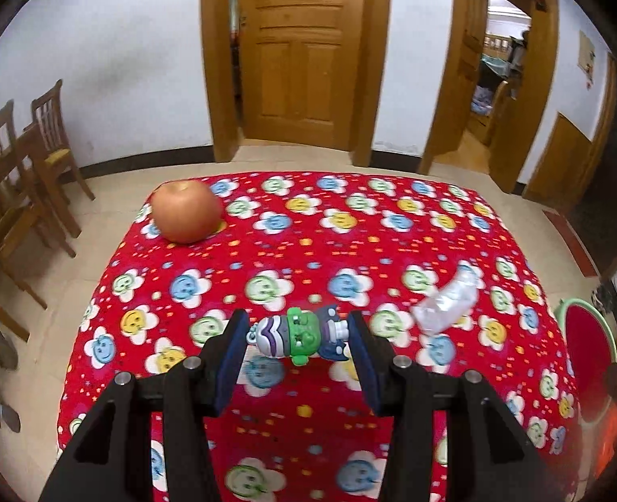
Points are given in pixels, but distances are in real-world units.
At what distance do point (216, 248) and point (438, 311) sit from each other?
214 millimetres

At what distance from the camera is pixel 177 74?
98.8 cm

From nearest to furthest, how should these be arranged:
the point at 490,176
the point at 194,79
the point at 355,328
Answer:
the point at 355,328 < the point at 194,79 < the point at 490,176

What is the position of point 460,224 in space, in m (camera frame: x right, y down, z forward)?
(0.210, -0.037, 0.293)

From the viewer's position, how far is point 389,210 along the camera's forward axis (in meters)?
0.30

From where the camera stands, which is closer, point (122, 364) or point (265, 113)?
point (122, 364)

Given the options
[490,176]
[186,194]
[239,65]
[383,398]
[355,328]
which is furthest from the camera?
[490,176]

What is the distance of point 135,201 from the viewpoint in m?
1.20

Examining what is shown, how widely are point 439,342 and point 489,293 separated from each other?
0.323 ft

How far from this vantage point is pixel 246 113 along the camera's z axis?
61.12 inches

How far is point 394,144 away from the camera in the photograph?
136.5 centimetres

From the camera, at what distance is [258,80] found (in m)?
1.36

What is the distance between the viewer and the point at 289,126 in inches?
61.68

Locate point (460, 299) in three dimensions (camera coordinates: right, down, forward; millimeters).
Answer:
(128, 40, 177)

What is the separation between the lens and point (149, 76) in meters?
0.96

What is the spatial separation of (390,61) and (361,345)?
143.2 centimetres

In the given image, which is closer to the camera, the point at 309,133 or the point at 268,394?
the point at 268,394

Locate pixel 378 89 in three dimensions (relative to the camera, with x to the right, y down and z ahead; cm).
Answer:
(39.2, -88.6, 111.0)

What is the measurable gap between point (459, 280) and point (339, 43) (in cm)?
153.8

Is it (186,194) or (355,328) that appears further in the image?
(186,194)

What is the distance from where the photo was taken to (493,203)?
1381 mm

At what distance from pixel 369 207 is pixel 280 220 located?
0.11 meters

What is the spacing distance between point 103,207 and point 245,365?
1.66 meters
